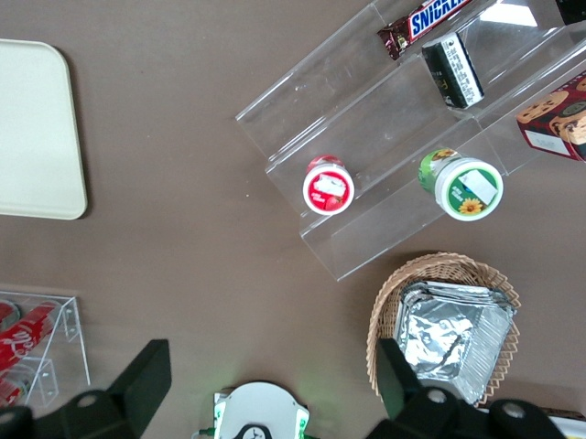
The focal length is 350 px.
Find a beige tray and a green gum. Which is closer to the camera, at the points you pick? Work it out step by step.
Beige tray: pixel (37, 128), depth ≈ 54.1 cm
Green gum: pixel (460, 187), depth ≈ 31.2 cm
Depths: 31.2 < 54.1
Closer to the camera: green gum
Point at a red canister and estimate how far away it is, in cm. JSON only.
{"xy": [328, 185], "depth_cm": 38.7}
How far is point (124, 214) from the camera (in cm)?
58.7
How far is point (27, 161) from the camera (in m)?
0.560
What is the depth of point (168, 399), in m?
0.726
